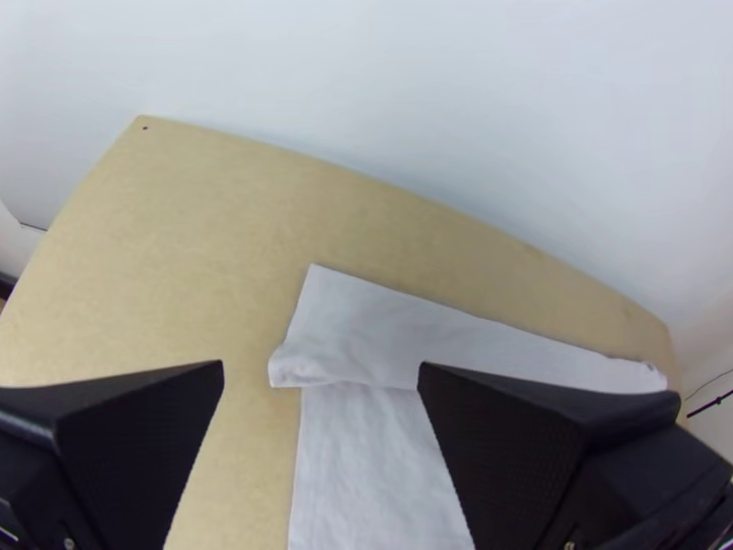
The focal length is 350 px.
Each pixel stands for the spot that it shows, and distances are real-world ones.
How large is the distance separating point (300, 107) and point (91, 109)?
0.30m

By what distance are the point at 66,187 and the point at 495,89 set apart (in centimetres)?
69.3

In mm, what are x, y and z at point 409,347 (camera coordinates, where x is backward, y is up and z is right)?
(-322, -67, 41)

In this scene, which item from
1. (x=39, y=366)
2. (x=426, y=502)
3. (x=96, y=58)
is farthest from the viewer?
(x=96, y=58)

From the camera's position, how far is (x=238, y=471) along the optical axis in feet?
0.69

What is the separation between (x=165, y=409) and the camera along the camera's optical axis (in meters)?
0.07

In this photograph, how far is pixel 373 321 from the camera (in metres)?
0.32

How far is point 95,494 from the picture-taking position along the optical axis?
0.124 feet

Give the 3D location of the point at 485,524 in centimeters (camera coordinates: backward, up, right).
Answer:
(-6.6, -6.0, 3.1)

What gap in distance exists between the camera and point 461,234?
0.45 m

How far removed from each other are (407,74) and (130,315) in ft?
1.18

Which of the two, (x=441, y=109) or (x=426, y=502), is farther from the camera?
(x=441, y=109)

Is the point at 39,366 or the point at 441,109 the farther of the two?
the point at 441,109

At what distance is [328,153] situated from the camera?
0.43 metres

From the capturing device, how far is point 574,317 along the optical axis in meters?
0.48

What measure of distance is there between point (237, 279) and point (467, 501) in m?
0.26

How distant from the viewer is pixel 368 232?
384mm

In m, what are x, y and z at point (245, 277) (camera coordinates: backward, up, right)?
(-0.296, -0.002, -0.105)

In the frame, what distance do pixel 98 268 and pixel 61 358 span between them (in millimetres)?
87

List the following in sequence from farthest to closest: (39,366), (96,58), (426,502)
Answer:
(96,58) → (426,502) → (39,366)

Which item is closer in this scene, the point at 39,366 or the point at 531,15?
the point at 39,366

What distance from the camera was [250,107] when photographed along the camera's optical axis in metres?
0.37

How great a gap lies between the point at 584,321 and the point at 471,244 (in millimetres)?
245
